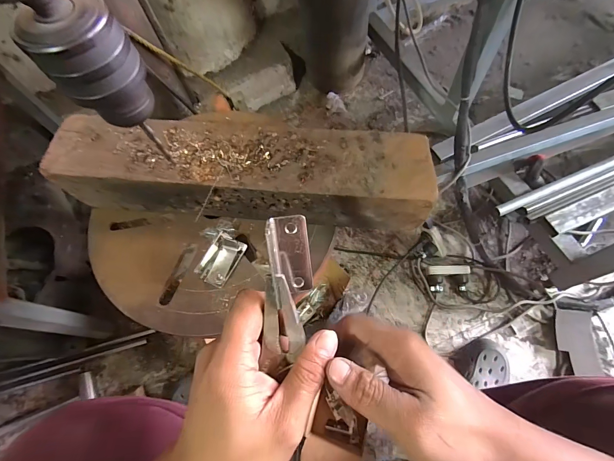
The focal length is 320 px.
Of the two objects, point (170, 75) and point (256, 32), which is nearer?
point (170, 75)

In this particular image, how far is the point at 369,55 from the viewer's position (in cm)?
124.1

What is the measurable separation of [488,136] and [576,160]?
439 mm

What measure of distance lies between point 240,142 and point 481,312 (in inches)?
31.76

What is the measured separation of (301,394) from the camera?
0.691 ft

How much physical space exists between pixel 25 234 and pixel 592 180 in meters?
1.51

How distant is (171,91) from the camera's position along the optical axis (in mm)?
475

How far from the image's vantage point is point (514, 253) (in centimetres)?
89.3

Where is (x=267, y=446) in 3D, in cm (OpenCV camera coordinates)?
(-2.5, 13.5, 19.7)

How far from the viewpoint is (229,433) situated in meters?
0.20

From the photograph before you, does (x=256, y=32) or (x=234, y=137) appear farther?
(x=256, y=32)

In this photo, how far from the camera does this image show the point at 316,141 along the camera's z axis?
34.9cm

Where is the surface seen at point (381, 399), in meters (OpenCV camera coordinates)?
(0.049, 0.111, 0.202)

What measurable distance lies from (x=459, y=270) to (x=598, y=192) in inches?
14.29

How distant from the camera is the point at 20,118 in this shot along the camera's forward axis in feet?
2.58

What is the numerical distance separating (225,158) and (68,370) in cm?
88.5

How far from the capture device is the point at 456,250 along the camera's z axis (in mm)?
926

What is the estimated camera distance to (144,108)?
249 mm

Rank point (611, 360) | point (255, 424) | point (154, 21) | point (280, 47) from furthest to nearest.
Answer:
point (280, 47) > point (611, 360) > point (154, 21) > point (255, 424)

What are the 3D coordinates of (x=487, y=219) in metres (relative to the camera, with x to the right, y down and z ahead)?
(0.548, -0.031, 0.941)

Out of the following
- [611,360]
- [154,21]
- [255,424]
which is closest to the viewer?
[255,424]

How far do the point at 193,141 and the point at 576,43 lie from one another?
1537 millimetres

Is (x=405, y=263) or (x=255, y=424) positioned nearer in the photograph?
(x=255, y=424)
